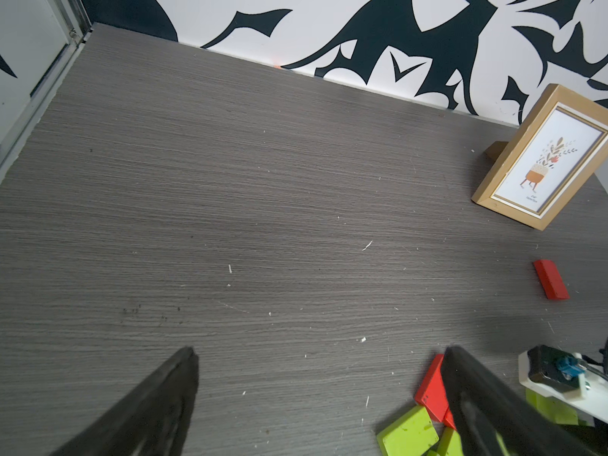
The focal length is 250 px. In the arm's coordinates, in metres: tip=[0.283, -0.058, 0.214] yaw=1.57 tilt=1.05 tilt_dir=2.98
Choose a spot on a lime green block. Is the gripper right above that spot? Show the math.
Lime green block: at (409, 436)
Where the gripper would land: (263, 378)
Offset right in the image: about 0.150 m
Offset up in the image: about -0.047 m
Image right, in the arm's axes = (cos(yaw), sin(yaw)) = (cos(1.57), sin(1.57)) = (0.001, 1.000)
Image up, in the arm's axes = (-sin(yaw), cos(yaw)) = (-1.000, 0.001)
Move = offset right * image right + offset up * image up = 0.150 * (0.001, 1.000) + (-0.047) * (-1.000, 0.001) = (0.047, 0.150) m
Target = tip + move = (0.283, -0.058) + (0.047, 0.150) = (0.330, 0.092) m
Length of the move = sqrt(0.047^2 + 0.150^2) = 0.157 m
Lined up (within 0.02 m)? 0.157 >= 0.02, so no
